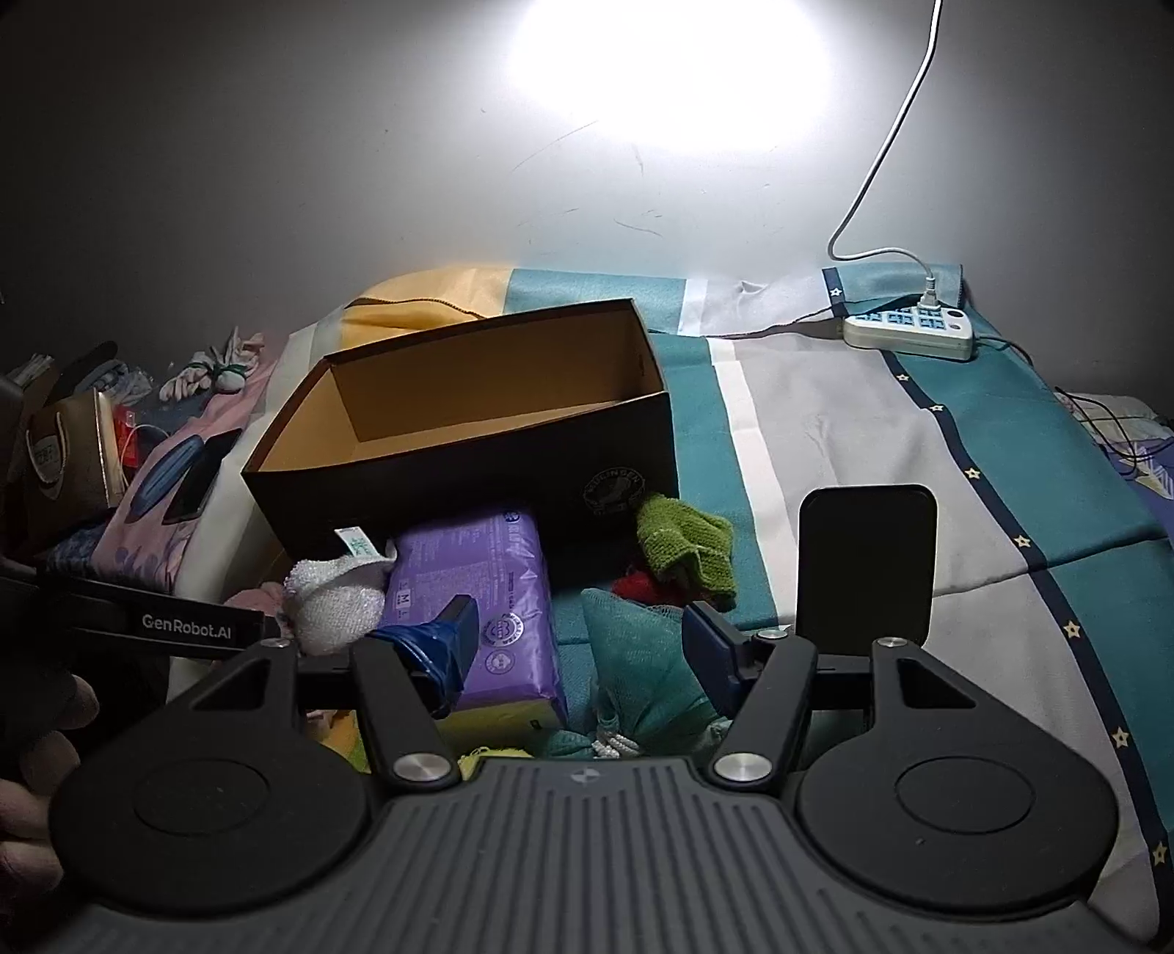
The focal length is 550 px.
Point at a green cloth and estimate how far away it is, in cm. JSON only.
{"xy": [679, 538], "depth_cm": 32.7}
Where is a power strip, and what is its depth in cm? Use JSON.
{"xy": [939, 332], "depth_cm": 53.3}
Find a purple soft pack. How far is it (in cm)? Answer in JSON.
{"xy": [486, 555], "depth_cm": 32.0}
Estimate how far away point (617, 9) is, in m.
0.496
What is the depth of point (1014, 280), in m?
0.611
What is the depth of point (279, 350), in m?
0.832
